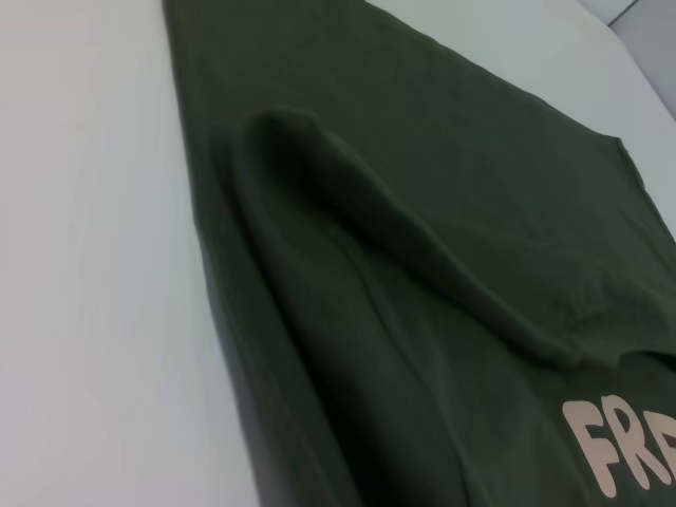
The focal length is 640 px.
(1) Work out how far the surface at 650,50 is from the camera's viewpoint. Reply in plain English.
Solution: The scene depth at the surface at 650,50 is 39.9 inches.
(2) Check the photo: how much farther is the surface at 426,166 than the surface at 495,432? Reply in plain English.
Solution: The difference in camera distance, the surface at 426,166 minus the surface at 495,432, is 4.3 inches.
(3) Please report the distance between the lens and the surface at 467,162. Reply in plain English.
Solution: From the lens, the surface at 467,162 is about 16.1 inches away.
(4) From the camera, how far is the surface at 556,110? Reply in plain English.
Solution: From the viewpoint of this photo, the surface at 556,110 is 22.9 inches away.
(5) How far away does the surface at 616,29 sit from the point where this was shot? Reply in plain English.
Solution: The camera's distance to the surface at 616,29 comes out to 41.9 inches.
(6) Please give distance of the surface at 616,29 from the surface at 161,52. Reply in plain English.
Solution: The vector from the surface at 616,29 to the surface at 161,52 has a length of 39.2 inches.
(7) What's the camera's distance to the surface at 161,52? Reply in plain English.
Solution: The camera sees the surface at 161,52 at a depth of 10.9 inches.
